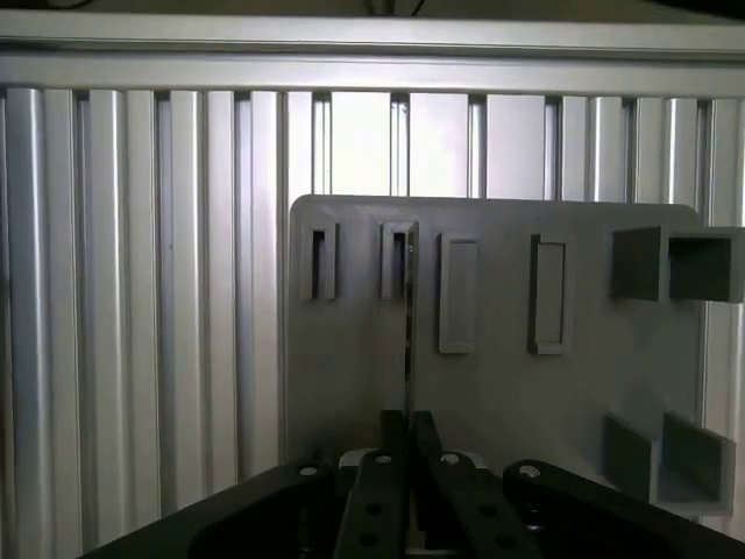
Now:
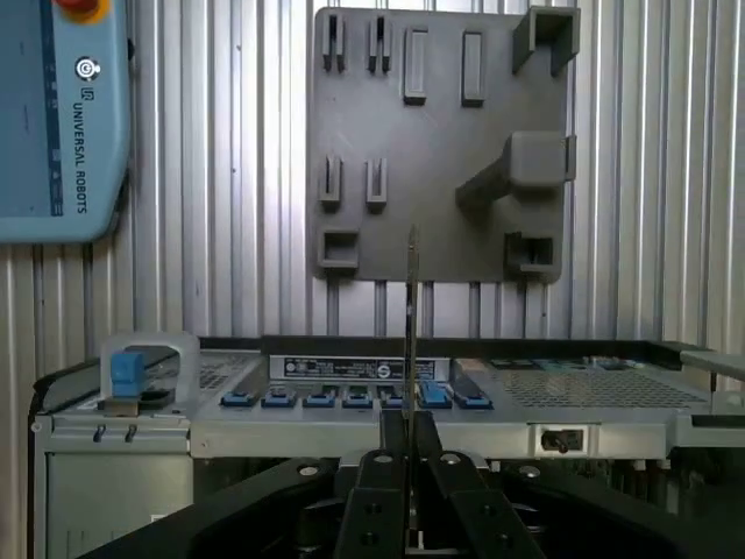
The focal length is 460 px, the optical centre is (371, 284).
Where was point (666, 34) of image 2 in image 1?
out of view
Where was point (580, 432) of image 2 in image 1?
out of view
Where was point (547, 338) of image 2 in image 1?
out of view
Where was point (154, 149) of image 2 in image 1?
[36, 425]
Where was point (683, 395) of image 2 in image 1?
out of view
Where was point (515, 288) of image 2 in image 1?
out of view
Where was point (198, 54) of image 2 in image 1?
[103, 272]
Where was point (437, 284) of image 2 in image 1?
out of view
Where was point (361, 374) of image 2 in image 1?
out of view
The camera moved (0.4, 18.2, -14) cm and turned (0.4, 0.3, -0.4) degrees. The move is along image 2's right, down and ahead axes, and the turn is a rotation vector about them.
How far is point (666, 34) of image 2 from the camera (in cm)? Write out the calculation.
Match in image 1: out of view, so can't triangulate
Depth by eye: about 38.5 cm
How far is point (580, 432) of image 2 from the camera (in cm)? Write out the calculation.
Match in image 1: out of view, so can't triangulate
Depth by eye: about 21.4 cm
